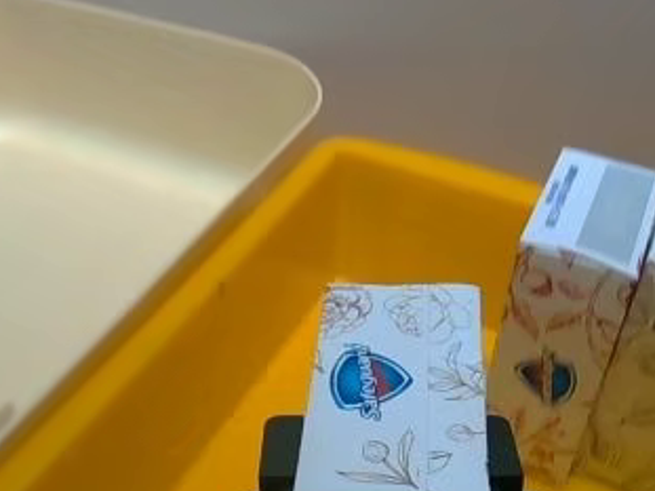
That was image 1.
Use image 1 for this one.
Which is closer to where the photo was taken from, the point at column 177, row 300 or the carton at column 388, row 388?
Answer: the carton at column 388, row 388
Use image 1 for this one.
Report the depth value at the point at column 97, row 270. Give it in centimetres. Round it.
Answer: around 38 cm
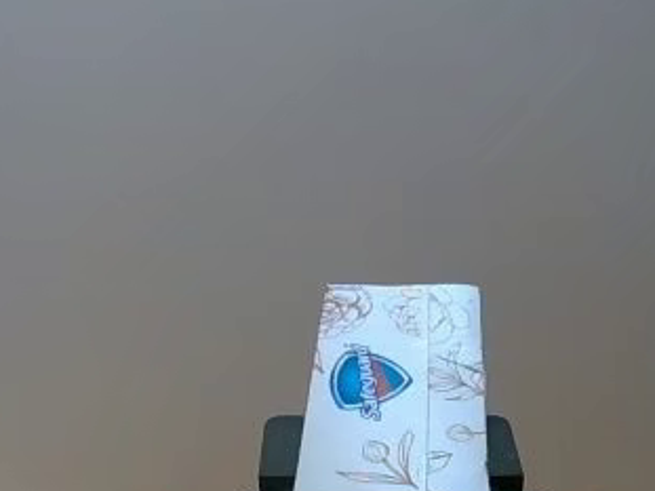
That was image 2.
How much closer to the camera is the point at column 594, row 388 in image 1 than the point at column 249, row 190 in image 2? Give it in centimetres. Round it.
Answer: 13 cm
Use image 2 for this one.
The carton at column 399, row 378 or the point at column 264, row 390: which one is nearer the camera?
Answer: the carton at column 399, row 378
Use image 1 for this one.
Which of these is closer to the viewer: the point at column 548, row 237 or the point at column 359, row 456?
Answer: the point at column 359, row 456
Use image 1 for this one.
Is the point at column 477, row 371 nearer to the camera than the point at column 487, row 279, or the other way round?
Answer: the point at column 477, row 371
